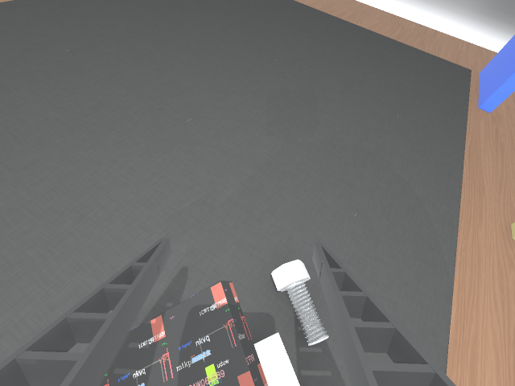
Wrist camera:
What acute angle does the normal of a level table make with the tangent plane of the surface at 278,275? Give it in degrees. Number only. 30
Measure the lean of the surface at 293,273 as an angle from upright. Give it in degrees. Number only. 90
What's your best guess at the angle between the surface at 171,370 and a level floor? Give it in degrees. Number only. 33
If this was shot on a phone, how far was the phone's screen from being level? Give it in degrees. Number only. 36
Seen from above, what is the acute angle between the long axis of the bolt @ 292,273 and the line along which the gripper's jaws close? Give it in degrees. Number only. 68
